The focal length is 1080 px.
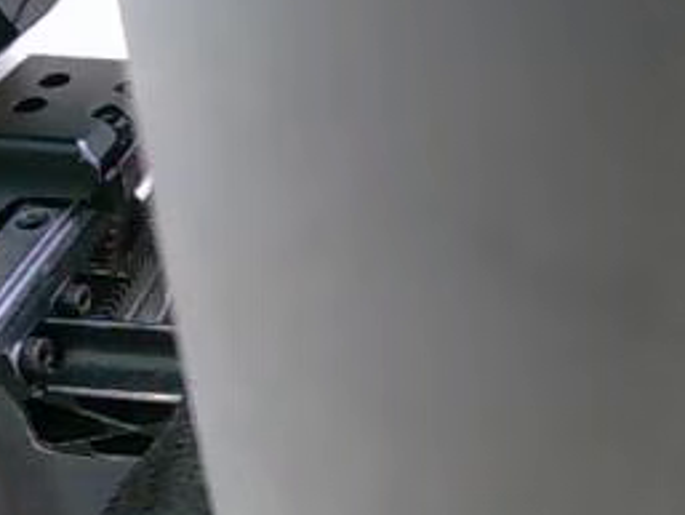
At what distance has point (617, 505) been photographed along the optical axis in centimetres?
4.7

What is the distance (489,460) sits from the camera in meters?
0.048

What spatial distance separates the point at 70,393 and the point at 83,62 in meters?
0.061

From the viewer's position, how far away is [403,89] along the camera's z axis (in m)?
0.042

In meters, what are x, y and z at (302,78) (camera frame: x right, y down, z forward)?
(-0.002, -0.007, 0.044)

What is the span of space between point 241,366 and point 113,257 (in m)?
0.124

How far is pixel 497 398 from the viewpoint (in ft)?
0.152

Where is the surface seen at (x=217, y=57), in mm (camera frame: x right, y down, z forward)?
(-5, -9, 47)

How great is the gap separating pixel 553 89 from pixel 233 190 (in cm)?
1.6

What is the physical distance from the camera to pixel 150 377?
0.519 ft

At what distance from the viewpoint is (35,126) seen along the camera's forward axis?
17.4 centimetres

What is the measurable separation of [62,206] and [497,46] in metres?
0.141

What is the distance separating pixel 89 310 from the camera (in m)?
0.166

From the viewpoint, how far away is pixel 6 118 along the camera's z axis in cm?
17.6

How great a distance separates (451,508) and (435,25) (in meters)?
0.022

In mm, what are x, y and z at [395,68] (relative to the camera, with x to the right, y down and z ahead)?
(2, -7, 42)

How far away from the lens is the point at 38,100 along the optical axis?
0.181 m
